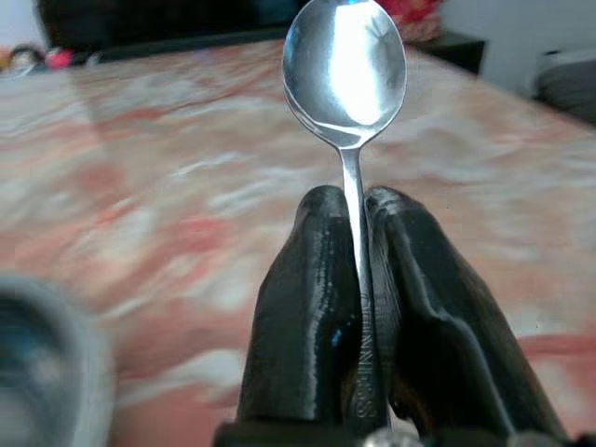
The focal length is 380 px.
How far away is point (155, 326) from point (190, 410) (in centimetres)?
5.1

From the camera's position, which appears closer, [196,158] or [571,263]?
[571,263]

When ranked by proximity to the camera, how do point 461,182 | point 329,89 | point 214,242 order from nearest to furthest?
point 329,89, point 214,242, point 461,182

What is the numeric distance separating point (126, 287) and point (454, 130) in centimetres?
31.0

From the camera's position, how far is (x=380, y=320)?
0.07 metres

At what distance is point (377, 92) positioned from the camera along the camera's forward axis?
0.12 m

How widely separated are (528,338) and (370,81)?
0.14 metres

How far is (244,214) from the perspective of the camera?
0.852 ft

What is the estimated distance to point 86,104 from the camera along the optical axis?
526 millimetres

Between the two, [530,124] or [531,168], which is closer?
[531,168]

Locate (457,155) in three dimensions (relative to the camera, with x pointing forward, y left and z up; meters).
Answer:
(0.318, -0.134, 0.054)

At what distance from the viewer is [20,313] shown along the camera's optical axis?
0.477 feet

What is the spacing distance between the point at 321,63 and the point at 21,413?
16.9 centimetres

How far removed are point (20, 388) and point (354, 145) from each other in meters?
0.16

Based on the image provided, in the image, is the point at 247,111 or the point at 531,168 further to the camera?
the point at 247,111

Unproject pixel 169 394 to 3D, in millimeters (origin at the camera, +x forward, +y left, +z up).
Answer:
(157, 53, -72)

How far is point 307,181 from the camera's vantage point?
29.2cm

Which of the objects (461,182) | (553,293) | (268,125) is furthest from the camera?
(268,125)

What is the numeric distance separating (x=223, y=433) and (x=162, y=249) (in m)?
0.20

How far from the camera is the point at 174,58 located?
0.76 m

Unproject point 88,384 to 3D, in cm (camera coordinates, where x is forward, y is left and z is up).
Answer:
(11.5, 6.4, -5.0)

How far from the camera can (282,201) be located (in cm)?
27.0

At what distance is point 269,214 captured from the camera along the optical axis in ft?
0.84
